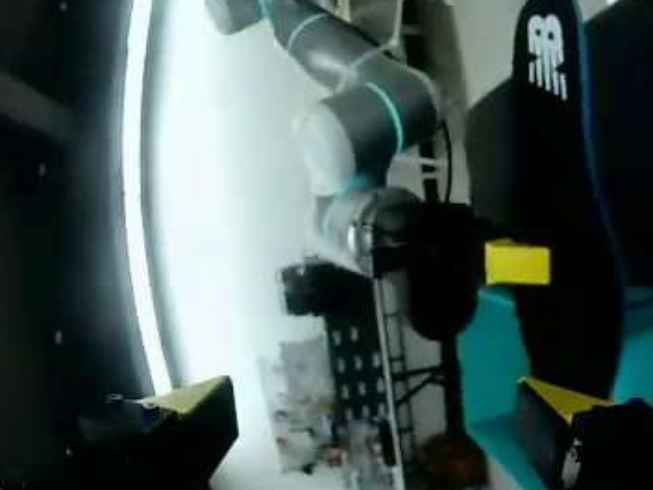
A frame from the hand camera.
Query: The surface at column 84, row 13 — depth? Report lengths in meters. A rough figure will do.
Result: Maybe 2.67 m.
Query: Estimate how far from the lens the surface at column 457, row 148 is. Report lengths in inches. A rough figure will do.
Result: The surface at column 457, row 148 sits about 107 in away.
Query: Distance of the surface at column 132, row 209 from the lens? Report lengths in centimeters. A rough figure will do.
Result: 278 cm, roughly.
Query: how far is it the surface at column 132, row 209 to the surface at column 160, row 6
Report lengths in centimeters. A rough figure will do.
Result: Roughly 203 cm.
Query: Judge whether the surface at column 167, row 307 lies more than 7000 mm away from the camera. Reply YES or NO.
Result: NO
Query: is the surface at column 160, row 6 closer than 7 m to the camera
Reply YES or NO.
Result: YES
